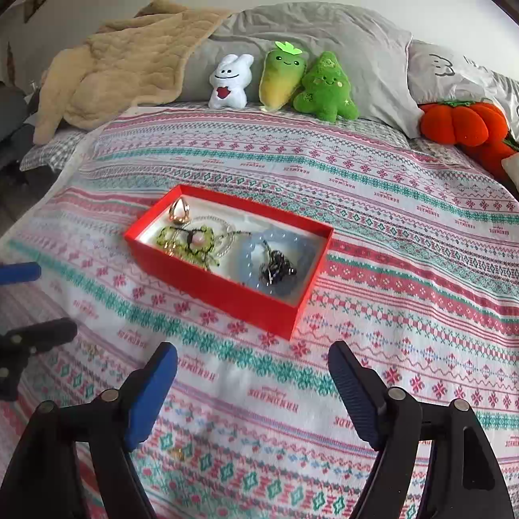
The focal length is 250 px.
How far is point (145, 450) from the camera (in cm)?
14.4
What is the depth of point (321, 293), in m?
0.23
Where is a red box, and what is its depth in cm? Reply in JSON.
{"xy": [244, 303], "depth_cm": 19.2}
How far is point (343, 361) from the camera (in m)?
0.10
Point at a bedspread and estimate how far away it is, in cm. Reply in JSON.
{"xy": [442, 285], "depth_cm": 22.0}
